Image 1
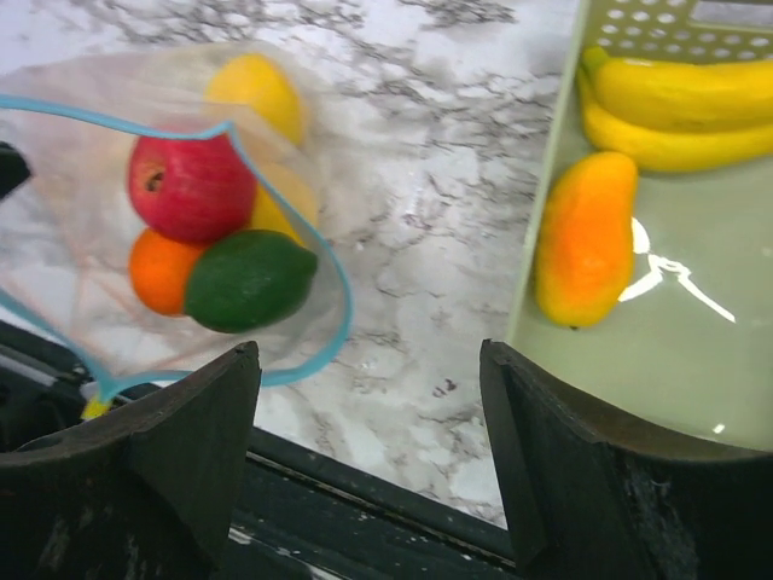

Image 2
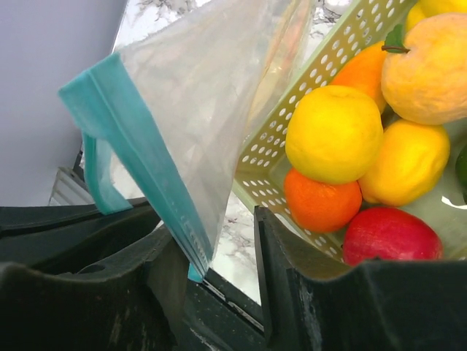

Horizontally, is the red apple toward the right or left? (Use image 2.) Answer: right
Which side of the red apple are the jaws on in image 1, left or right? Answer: right
